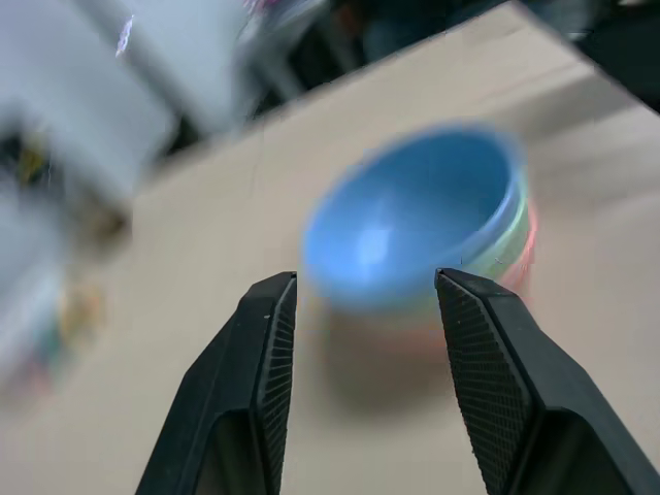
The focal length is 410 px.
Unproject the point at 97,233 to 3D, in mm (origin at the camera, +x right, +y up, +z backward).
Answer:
(-375, 28, -648)

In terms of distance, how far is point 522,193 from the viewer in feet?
0.713

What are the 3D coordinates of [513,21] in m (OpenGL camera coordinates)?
(0.231, 0.293, -0.511)

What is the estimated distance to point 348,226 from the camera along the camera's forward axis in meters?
0.300

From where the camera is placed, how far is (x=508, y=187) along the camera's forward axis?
0.716 ft

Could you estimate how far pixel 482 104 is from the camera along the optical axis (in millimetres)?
418

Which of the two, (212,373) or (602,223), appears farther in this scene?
(602,223)

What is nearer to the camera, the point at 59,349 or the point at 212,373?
the point at 212,373

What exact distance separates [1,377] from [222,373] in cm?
61.0

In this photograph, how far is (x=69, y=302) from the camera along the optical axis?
1.575 feet

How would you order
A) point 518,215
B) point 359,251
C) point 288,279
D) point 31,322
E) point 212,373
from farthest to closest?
point 31,322 → point 359,251 → point 518,215 → point 288,279 → point 212,373

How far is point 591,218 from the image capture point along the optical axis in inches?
10.51

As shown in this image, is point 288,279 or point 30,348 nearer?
point 288,279

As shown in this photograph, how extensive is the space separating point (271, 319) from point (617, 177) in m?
0.300

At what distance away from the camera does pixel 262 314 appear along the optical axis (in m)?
0.076

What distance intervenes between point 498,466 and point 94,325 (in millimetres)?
522

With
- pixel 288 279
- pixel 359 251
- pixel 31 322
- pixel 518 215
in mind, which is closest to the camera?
pixel 288 279

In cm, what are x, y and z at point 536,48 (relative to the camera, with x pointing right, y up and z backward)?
(22.6, 22.2, -44.1)

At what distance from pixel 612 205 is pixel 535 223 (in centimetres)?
4.7

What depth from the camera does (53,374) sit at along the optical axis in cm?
45.5

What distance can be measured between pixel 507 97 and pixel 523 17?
18.3 cm

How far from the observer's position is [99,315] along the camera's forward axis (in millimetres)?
496
